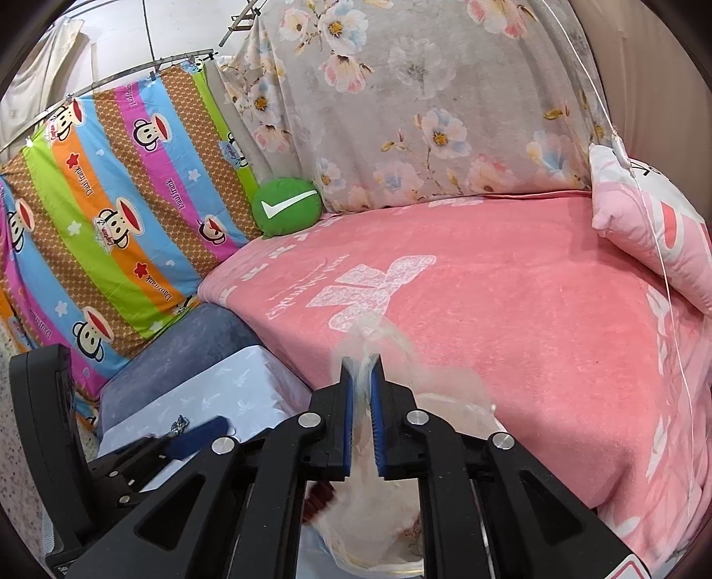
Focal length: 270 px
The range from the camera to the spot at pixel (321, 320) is 54.1 centimeters.
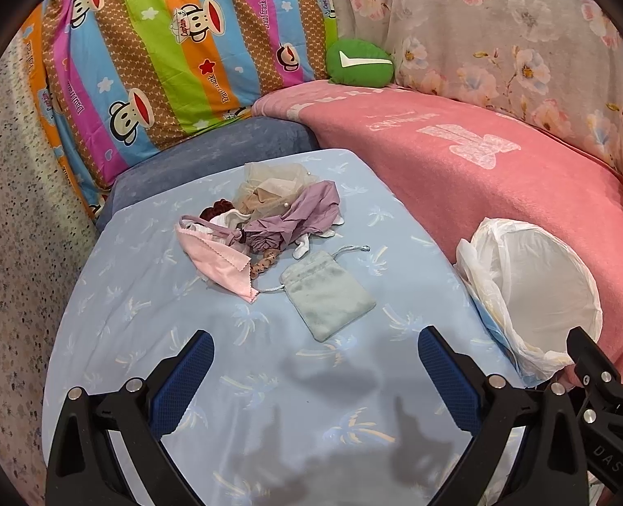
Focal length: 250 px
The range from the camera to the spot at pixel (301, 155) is 56.8 centimeters.
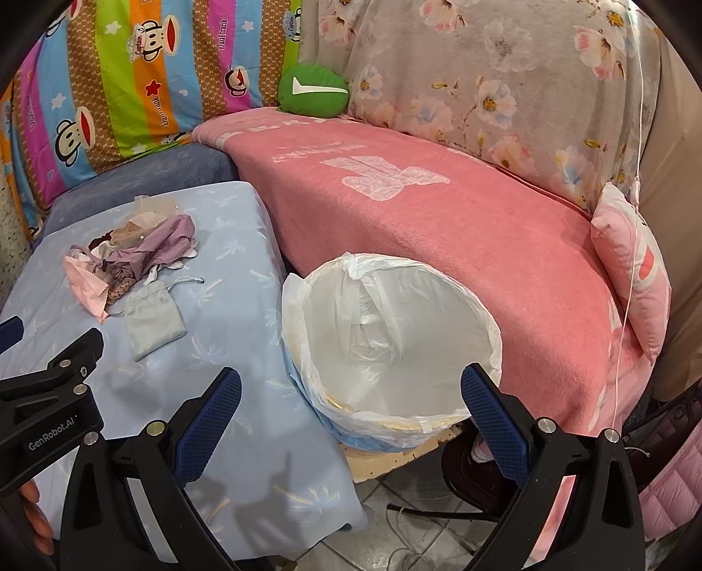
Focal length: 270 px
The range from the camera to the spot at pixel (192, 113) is 80.6 centimeters.
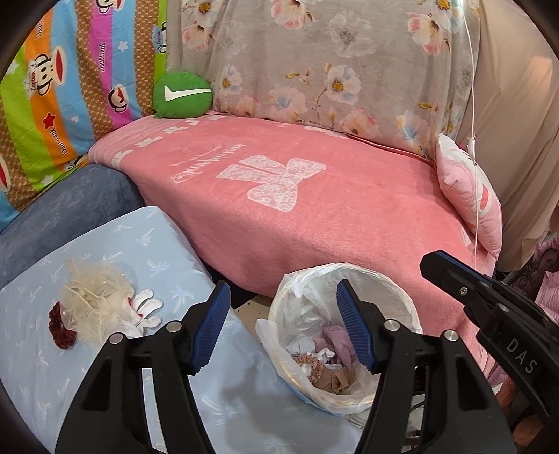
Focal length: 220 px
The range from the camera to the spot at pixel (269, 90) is 86.8 centimeters.
